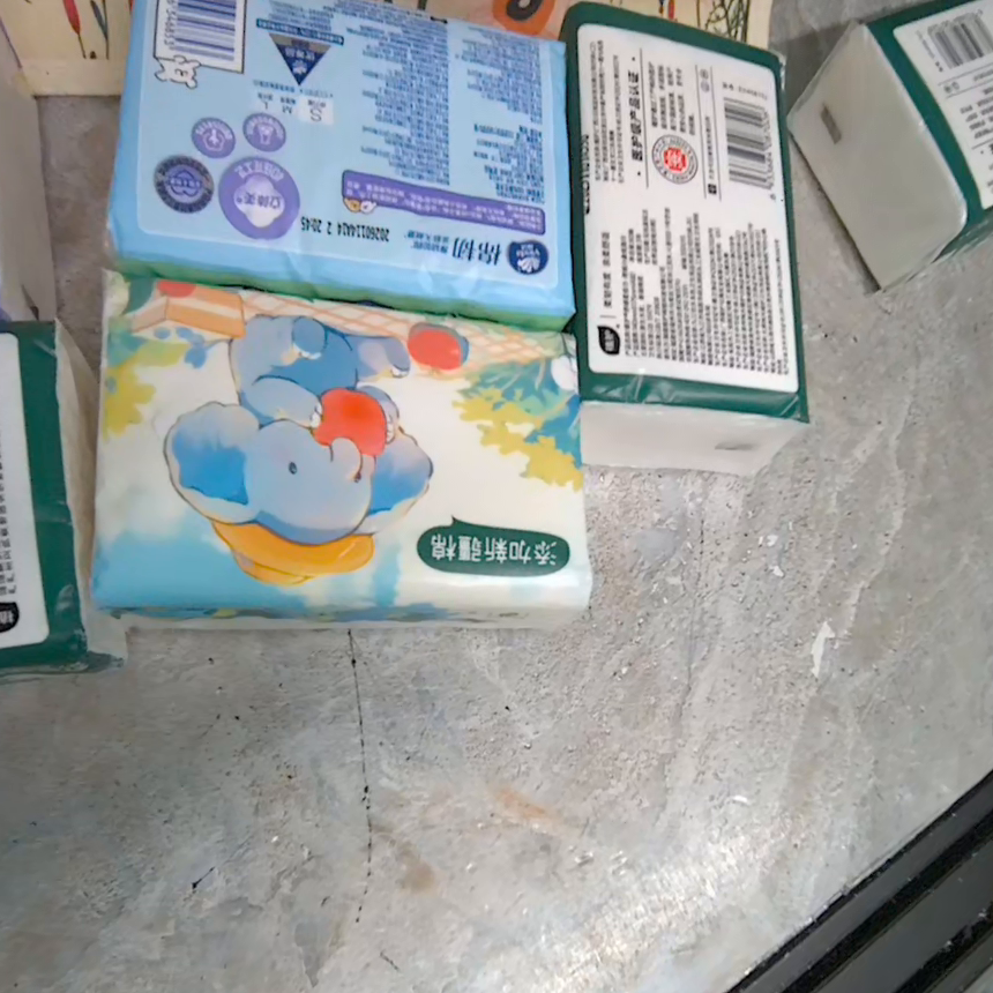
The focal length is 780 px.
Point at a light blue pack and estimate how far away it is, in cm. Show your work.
Location: (341, 155)
Edges: (122, 108), (566, 166)
Apparent span = √((566 − 122)² + (166 − 108)²) = 448 px
True span ≈ 13.2 cm
Depth = focal length × true span ÷ apparent span = 780 × 13.2 ÷ 448 = 23.0 cm
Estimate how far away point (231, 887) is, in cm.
25.2
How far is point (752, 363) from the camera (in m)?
0.270
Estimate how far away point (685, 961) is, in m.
0.292
